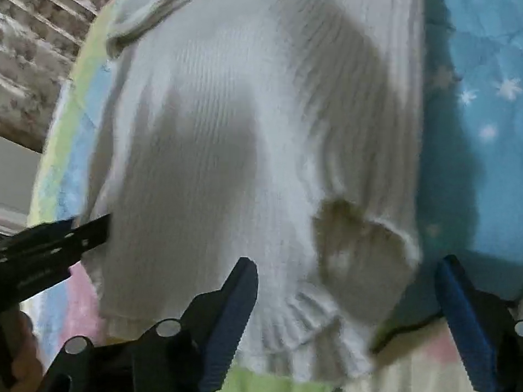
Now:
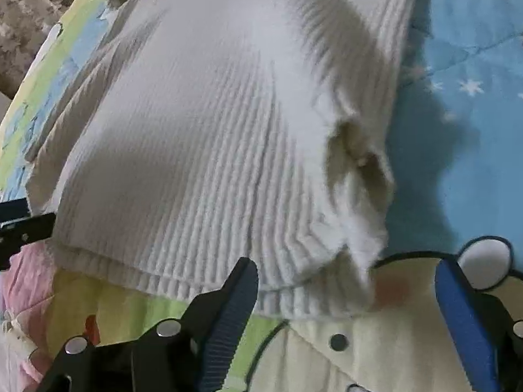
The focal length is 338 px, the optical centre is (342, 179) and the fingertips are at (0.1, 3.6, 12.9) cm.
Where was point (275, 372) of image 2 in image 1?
out of view
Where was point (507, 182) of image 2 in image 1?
out of view
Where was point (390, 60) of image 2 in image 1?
[409, 70]
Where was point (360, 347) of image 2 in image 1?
out of view
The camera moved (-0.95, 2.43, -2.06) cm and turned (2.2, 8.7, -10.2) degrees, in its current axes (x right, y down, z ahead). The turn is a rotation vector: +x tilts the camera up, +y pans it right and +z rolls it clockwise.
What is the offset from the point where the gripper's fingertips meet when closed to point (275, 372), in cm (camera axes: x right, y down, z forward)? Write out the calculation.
Match in image 1: out of view, so can't triangulate
Depth ≈ 12.0 cm
Right of the camera ≈ -2.7 cm
Down from the camera ≈ 7.9 cm
Offset = (right, down, depth) − fingertips = (-2.7, 7.9, 12.0) − (0.1, 3.6, 12.9) = (-2.8, 4.3, -0.9) cm
If I closed now, would that point be between the fingertips? no
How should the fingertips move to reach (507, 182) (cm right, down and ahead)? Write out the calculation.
Match in image 1: out of view, so can't triangulate
Depth ≈ 13.3 cm
Right of the camera ≈ 7.1 cm
Down from the camera ≈ 0.1 cm
Offset = (right, down, depth) − fingertips = (7.1, 0.1, 13.3) − (0.1, 3.6, 12.9) = (7.0, -3.5, 0.4) cm
If I closed now, would that point be between the fingertips? no
